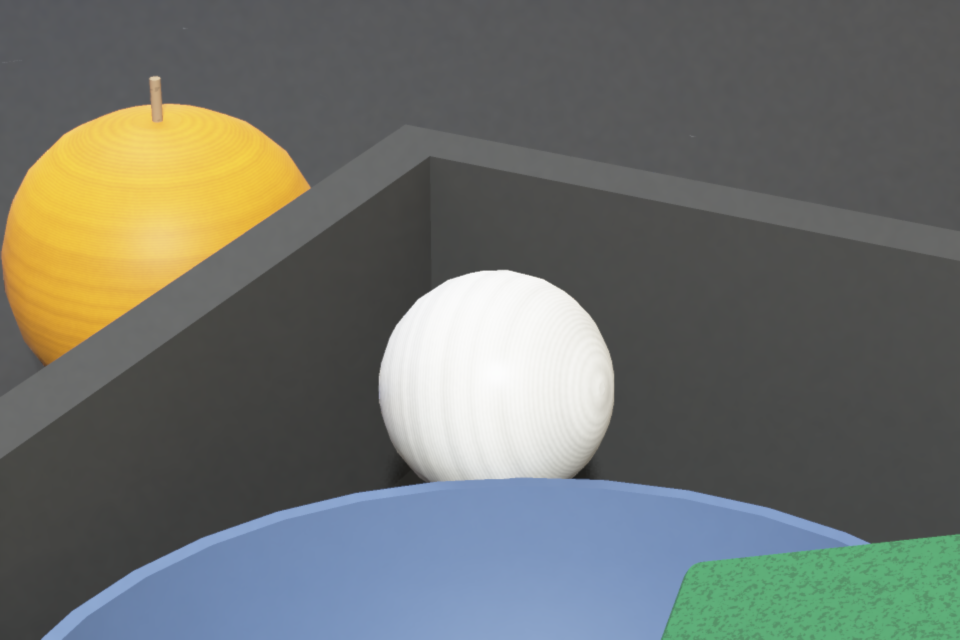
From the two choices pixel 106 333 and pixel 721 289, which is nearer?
pixel 106 333

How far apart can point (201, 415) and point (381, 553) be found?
57 millimetres

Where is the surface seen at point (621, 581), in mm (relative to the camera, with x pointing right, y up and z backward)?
(25, -46, -443)

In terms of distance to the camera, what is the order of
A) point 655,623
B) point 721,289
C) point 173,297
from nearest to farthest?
point 655,623, point 173,297, point 721,289

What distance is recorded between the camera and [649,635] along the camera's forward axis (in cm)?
44.2

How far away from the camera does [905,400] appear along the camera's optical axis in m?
0.510

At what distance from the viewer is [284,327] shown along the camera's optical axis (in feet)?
1.638

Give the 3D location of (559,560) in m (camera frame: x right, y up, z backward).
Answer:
(0.014, -0.042, -0.444)

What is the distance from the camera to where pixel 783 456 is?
20.82 inches

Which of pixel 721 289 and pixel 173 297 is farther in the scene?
pixel 721 289

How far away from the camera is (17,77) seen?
798mm

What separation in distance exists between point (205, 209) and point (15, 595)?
143 millimetres

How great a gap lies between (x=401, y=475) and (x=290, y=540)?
12.9cm

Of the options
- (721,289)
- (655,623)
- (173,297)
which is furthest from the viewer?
(721,289)

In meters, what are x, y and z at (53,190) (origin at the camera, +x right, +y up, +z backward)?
(-0.096, 0.029, -0.564)

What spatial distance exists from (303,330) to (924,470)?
0.130m

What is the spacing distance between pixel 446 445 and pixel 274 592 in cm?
4.0

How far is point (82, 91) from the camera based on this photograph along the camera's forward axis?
0.787 meters

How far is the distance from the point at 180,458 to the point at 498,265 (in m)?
0.100

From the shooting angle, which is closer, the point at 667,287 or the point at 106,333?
the point at 106,333

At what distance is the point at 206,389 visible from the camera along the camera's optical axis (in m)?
0.477

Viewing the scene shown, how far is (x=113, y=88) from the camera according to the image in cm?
78.9

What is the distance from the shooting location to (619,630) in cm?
44.3
